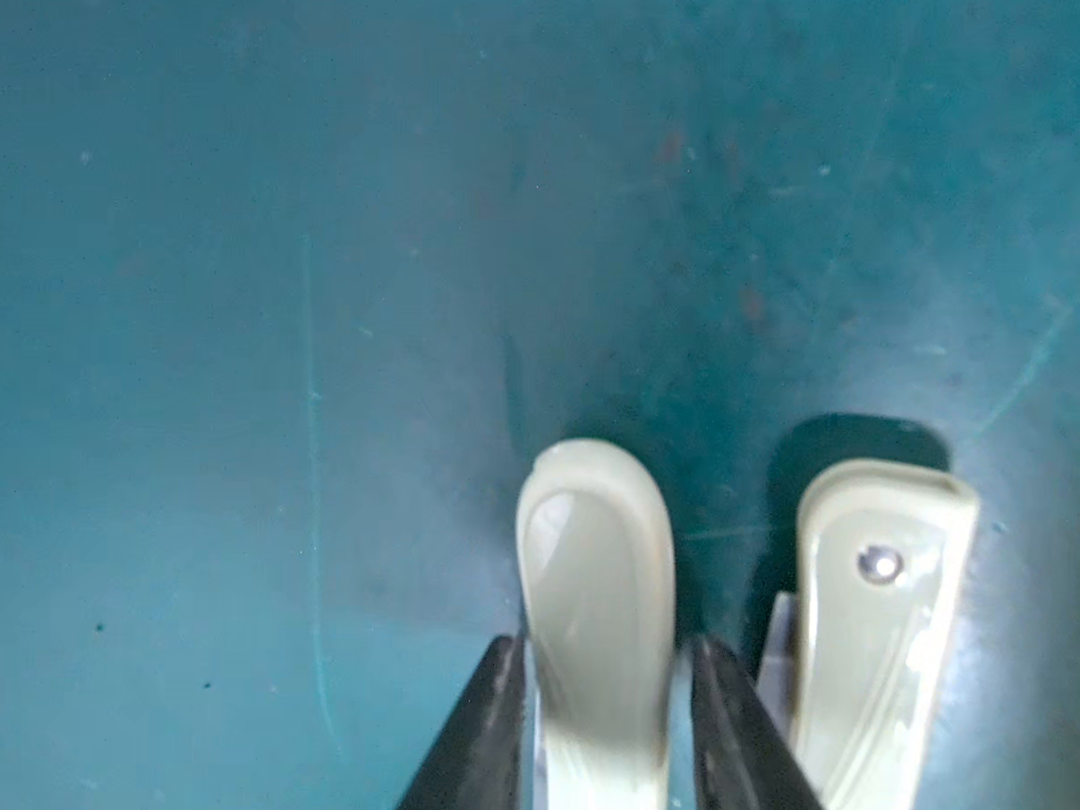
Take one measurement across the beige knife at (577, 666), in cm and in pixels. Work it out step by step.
Physical size ≈ 2.2 cm
Edge pixels: (525, 668), (671, 663)
Size in the image = √((671 − 525)² + (668 − 663)²) = 146 px
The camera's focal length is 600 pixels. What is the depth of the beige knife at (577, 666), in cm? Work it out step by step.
Depth = focal length × physical size / size in the image = 600 × 2.2 / 146 = 9.0 cm
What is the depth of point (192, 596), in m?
0.109
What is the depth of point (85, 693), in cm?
12.0
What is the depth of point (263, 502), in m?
0.102
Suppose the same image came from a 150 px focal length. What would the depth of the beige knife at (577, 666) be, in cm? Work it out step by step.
Depth = focal length × physical size / size in the image = 150 × 2.2 / 146 = 2.3 cm
